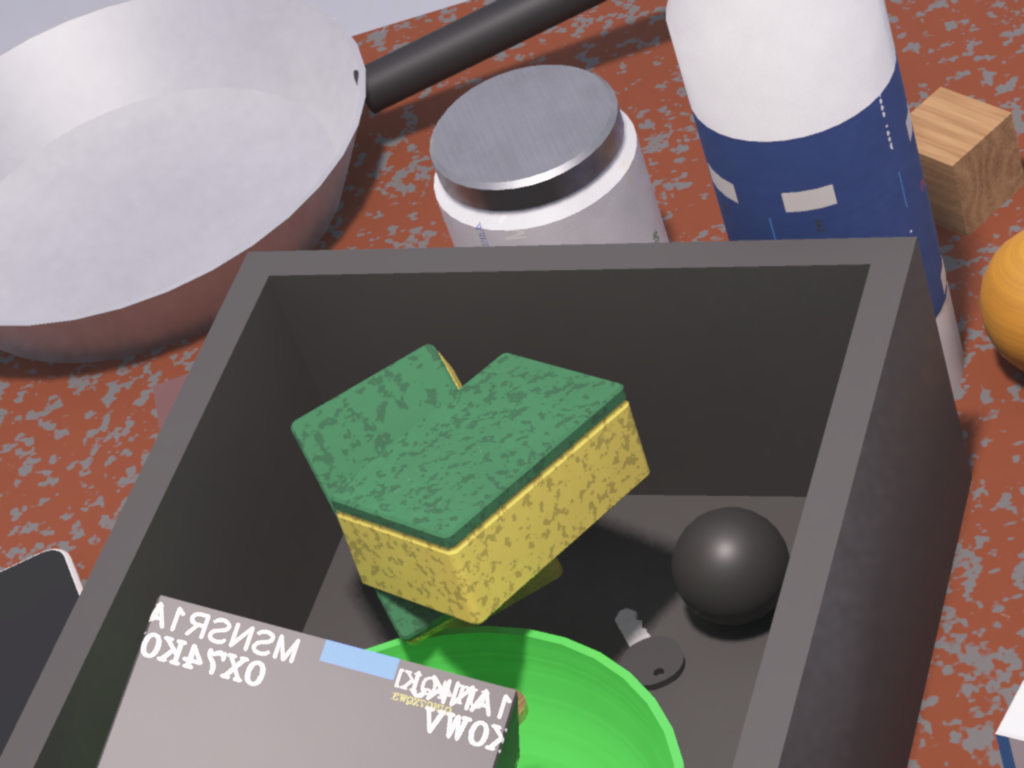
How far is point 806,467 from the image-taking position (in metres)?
1.090

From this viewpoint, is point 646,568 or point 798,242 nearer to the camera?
point 798,242

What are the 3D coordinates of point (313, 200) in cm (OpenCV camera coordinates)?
(-8.6, -7.9, 126.1)

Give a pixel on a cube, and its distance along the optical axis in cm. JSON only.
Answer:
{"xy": [966, 158], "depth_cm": 117.0}

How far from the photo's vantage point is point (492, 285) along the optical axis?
3.499 feet

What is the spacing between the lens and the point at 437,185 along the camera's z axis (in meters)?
1.176

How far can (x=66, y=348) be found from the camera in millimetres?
1268

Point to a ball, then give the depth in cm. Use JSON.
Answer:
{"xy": [730, 565], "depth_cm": 103.4}

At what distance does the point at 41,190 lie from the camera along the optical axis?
1.386m

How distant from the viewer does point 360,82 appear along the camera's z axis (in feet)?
4.289

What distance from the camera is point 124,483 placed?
1.218m

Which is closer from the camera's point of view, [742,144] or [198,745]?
[198,745]

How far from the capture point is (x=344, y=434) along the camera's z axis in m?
1.031

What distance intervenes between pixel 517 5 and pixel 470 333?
0.845 ft

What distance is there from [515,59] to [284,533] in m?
0.346

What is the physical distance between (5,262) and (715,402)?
417 millimetres

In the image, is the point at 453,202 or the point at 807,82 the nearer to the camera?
the point at 807,82

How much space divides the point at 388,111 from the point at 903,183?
372 mm

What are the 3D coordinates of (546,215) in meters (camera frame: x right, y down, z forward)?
(0.014, -0.066, 1.142)
